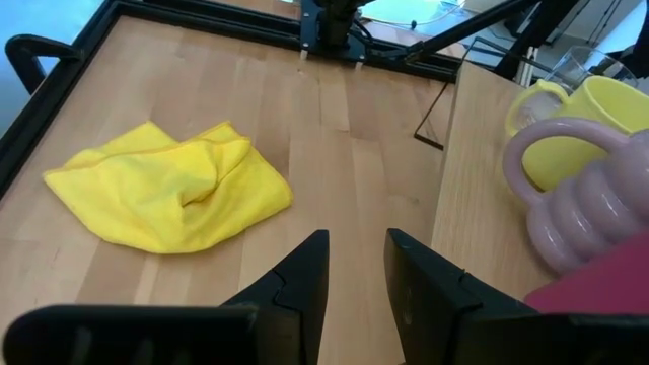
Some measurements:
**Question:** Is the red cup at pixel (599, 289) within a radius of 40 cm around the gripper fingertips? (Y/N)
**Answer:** Y

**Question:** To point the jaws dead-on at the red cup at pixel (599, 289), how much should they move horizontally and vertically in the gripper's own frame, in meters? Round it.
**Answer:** In the gripper's own frame, pointing the fingers straight at the red cup at pixel (599, 289) calls for a shift of 0.15 m to the right and 0.07 m down.

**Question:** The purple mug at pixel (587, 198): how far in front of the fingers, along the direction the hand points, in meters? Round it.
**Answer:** About 0.11 m.

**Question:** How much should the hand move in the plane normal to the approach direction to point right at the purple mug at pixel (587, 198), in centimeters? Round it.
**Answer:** It's 17 cm to the right and 3 cm down in the gripper's frame.

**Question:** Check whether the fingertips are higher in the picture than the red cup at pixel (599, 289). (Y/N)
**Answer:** Y.

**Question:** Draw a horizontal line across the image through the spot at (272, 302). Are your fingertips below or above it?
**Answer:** The fingertips appear above the spot at (272, 302) in the image.

